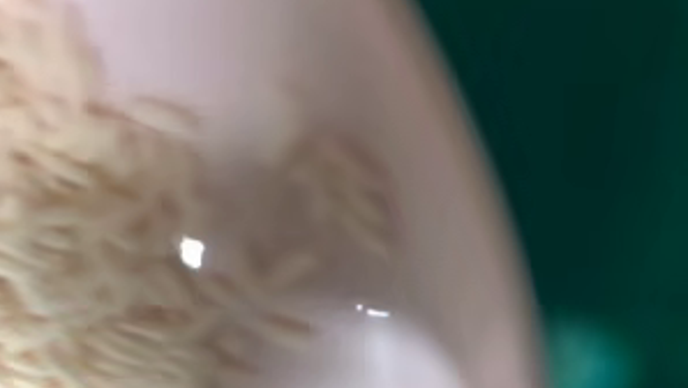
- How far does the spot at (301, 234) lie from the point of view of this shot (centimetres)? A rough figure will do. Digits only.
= 8
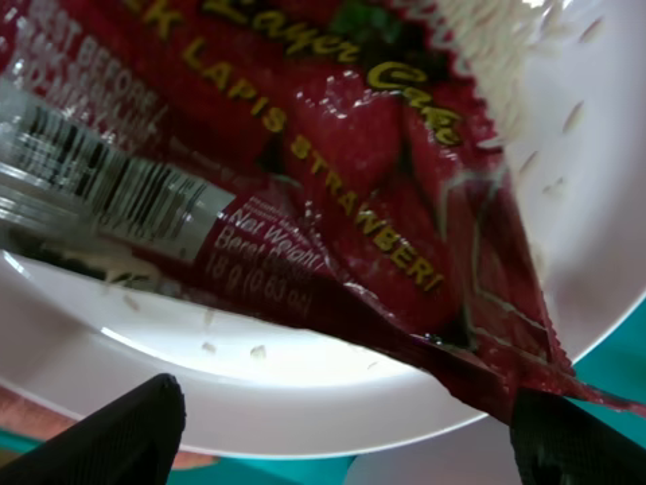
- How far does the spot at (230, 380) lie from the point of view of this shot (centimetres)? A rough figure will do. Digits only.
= 15
